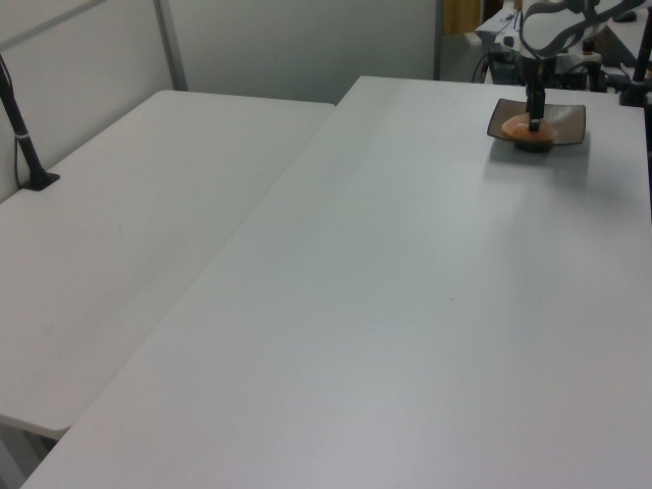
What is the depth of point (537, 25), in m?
1.165
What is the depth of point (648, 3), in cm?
102.9
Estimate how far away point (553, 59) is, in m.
1.337
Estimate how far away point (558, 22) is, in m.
1.135
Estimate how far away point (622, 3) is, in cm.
103.8
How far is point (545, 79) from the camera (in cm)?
135.4
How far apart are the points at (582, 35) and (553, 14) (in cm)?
9.1
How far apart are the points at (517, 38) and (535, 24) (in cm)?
17.5
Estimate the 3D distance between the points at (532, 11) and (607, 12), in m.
0.152
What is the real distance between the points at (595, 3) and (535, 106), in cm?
31.2
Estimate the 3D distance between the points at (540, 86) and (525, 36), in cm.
19.3
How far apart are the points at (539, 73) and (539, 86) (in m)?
0.029
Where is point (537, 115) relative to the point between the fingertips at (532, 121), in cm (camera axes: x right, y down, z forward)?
-1.7, 0.3, -8.5
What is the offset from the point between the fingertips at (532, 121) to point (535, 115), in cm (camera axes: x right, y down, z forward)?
-2.1, 0.3, -8.4
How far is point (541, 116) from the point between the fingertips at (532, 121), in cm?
8.9
